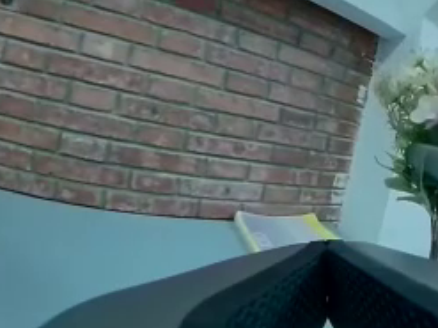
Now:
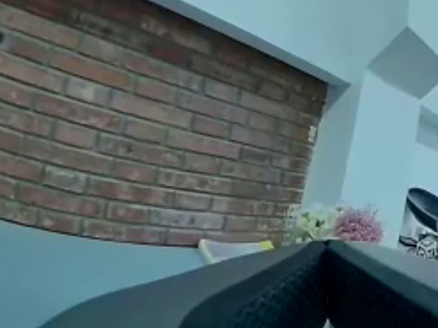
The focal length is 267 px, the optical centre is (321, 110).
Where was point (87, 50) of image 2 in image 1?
[104, 2]
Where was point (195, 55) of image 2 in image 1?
[226, 3]
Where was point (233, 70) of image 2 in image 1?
[270, 19]
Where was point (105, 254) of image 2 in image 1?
[128, 229]
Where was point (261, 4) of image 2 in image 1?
out of view
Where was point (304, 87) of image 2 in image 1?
[352, 40]
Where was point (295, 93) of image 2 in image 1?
[341, 46]
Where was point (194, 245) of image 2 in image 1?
[229, 218]
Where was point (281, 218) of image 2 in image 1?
[326, 189]
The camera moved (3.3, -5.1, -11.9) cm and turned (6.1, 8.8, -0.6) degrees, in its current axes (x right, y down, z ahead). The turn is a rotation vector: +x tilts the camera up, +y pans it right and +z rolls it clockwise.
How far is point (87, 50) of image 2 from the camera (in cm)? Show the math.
In image 1: (104, 2)
Lens distortion: too large to triangulate
Estimated depth ≈ 56.0 cm
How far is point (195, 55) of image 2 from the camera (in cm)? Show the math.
In image 1: (226, 3)
Lens distortion: too large to triangulate
Estimated depth ≈ 75.6 cm
